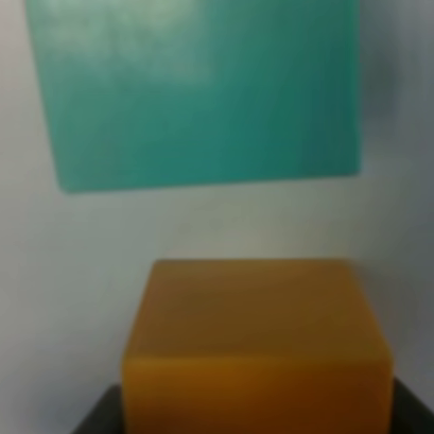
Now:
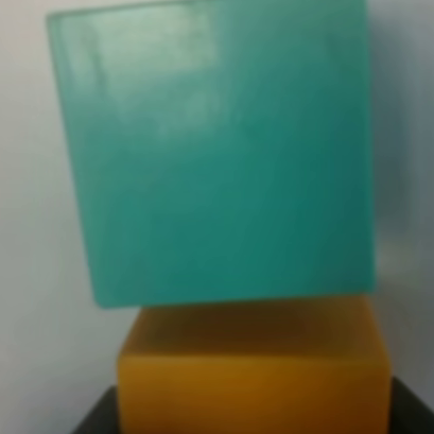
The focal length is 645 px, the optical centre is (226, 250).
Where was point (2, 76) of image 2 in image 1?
out of view
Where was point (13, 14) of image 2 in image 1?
out of view
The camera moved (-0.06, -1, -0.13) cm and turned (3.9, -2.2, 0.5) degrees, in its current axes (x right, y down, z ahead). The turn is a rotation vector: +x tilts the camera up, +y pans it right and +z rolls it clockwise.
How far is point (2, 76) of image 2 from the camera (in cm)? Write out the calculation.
Match in image 1: out of view, so can't triangulate
Depth by eye ≈ 12.4 cm
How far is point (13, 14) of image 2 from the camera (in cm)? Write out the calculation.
Match in image 1: out of view, so can't triangulate
Depth by eye ≈ 12.2 cm
